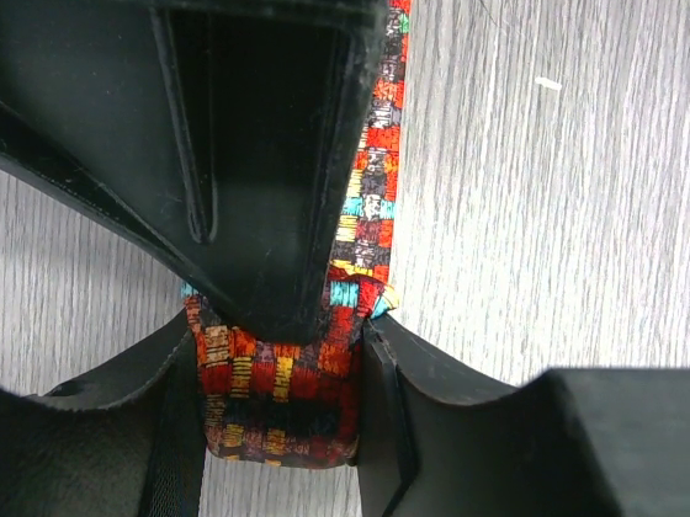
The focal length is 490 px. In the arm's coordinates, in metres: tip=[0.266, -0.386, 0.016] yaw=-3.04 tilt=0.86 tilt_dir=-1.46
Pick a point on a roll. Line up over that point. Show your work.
Roll: at (277, 414)
Spot straight below the gripper: (286, 296)
Offset right in the picture ≈ -0.002 m
Offset up in the picture ≈ -0.020 m
Picture right, in the arm's axes = (cos(yaw), sin(yaw)) = (cos(-3.04), sin(-3.04)) = (-0.995, -0.101)
Picture up, in the arm's axes = (-sin(yaw), cos(yaw)) = (0.101, -0.995)
Move = offset right · picture right + offset up · picture up = -0.002 · (-0.995, -0.101) + (-0.020) · (0.101, -0.995) = (0.000, 0.020) m
New position = tip + move = (0.266, -0.386) + (0.000, 0.020) = (0.266, -0.366) m
Length of the move = √(0.000² + 0.020²) = 0.02000 m
Already lined up (within 0.02 m)? 0.02000 ≥ 0.02, so no
